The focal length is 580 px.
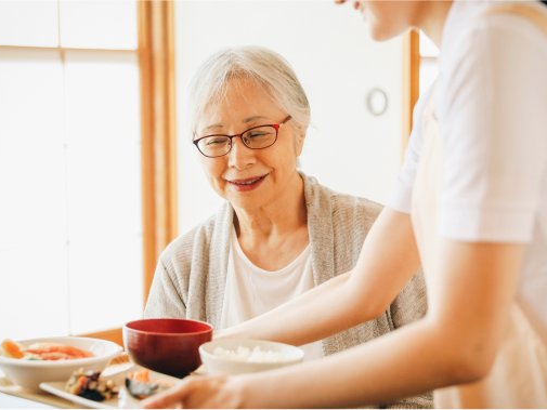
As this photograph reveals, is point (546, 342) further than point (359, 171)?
No

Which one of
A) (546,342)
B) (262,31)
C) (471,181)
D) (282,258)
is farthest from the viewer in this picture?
(262,31)

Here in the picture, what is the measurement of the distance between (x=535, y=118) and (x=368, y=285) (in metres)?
0.55

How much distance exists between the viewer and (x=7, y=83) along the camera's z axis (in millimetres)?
3796

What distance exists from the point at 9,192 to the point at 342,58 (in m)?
2.37

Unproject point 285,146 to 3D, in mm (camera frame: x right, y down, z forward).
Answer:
(36, -177, 1765)

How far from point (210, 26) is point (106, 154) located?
1215 millimetres

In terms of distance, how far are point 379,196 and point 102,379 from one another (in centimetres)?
295

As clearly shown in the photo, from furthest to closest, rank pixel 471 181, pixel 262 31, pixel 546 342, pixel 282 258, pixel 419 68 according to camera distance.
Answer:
1. pixel 262 31
2. pixel 419 68
3. pixel 282 258
4. pixel 546 342
5. pixel 471 181

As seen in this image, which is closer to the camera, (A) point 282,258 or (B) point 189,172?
(A) point 282,258

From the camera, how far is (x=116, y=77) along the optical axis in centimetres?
423

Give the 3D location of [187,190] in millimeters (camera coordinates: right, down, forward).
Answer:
(-645, -106, 4413)

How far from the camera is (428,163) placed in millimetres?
825

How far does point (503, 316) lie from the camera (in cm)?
63

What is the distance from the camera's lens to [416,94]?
348 cm

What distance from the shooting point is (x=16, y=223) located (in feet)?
12.8

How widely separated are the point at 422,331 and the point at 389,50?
125 inches

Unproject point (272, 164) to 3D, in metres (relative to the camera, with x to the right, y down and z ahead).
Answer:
(0.00, -0.12, 1.75)

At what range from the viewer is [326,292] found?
1201 mm

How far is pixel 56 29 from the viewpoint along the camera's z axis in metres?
3.93

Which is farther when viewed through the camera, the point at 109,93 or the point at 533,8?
the point at 109,93

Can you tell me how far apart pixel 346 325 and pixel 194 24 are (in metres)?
3.61

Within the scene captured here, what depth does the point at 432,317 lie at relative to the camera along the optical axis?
0.65m
